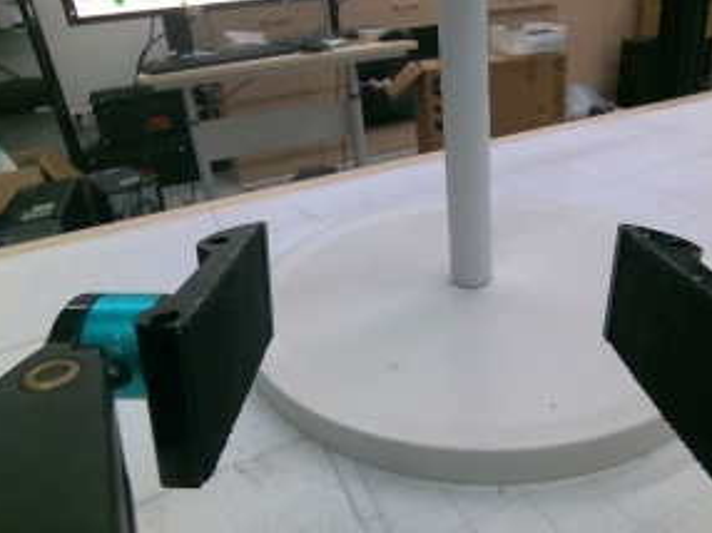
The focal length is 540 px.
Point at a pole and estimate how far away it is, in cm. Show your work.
Location: (464, 108)
Edges: (444, 112), (489, 111)
Apparent span = sqrt((489 - 444)^2 + (112 - 111)^2) = 45 px
True span: about 1.8 cm
Distance = focal length * true span / apparent span = 540 * 1.8 / 45 = 21.6 cm
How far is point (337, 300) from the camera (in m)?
0.245
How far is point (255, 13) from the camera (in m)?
2.395
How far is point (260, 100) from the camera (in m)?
2.566
